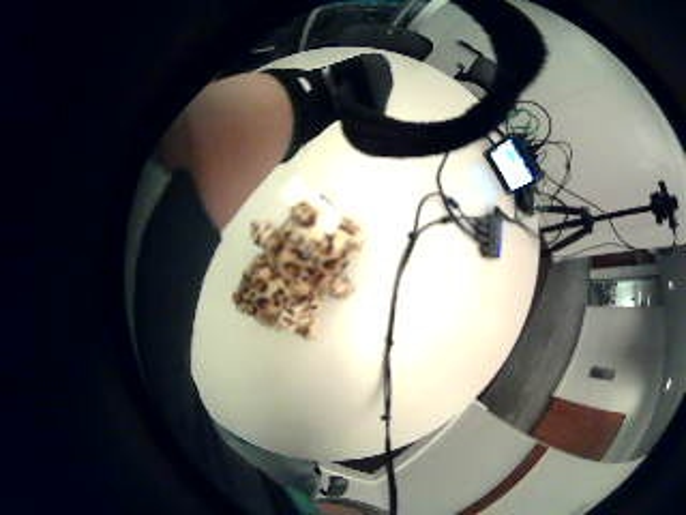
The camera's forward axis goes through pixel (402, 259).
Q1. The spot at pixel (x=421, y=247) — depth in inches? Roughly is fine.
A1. 11 inches

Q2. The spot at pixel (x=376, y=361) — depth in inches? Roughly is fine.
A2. 9 inches

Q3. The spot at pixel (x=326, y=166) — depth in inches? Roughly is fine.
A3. 10 inches

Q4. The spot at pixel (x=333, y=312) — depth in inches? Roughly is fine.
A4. 9 inches

